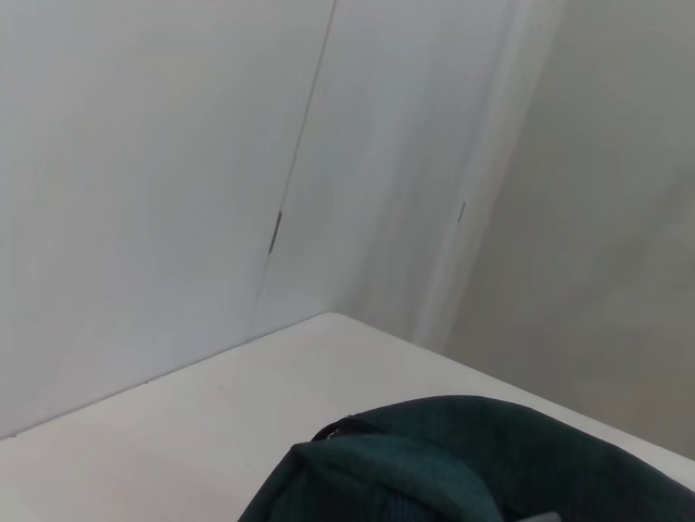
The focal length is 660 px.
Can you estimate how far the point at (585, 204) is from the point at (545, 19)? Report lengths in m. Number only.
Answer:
0.454
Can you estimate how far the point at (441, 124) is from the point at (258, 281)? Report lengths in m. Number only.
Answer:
0.490
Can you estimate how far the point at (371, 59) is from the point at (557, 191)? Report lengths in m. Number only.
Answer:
1.055
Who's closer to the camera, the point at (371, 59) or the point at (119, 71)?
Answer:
point at (119, 71)
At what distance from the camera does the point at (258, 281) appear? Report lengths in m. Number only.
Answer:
0.678
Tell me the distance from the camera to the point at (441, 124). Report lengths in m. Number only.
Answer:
1.033
